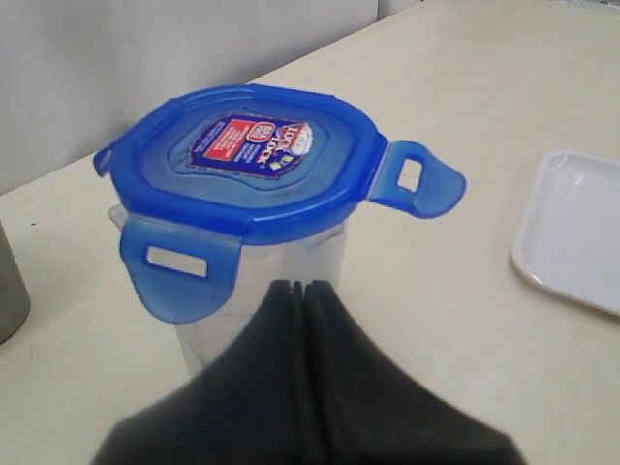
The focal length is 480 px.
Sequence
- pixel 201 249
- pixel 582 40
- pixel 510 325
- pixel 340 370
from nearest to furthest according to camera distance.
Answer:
pixel 340 370 → pixel 201 249 → pixel 510 325 → pixel 582 40

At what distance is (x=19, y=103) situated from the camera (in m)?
0.40

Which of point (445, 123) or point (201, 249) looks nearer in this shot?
point (201, 249)

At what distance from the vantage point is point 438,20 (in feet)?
2.48

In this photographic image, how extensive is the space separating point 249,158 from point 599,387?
25.3 centimetres

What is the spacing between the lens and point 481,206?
15.80 inches

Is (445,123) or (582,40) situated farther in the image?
(582,40)

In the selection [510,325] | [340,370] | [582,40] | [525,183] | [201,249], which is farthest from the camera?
[582,40]

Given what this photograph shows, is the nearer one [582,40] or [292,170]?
[292,170]

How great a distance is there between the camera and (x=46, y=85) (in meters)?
0.42

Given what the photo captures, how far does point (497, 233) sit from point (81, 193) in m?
0.35

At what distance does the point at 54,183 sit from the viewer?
42.9cm

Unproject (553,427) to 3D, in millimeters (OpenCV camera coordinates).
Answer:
(131, 116, 258)

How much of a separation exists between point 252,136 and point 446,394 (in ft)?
0.65

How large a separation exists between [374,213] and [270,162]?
257mm

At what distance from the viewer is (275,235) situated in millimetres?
127

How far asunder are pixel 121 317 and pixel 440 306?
211 millimetres

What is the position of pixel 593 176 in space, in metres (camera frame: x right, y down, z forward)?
(0.255, -0.030, 0.430)

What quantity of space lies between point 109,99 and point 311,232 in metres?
0.40

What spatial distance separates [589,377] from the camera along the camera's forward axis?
0.920ft

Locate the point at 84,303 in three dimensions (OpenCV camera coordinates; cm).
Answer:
(-15.1, 6.3, 32.5)

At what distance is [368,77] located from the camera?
0.60m

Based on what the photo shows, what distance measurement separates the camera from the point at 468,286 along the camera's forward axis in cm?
33.4
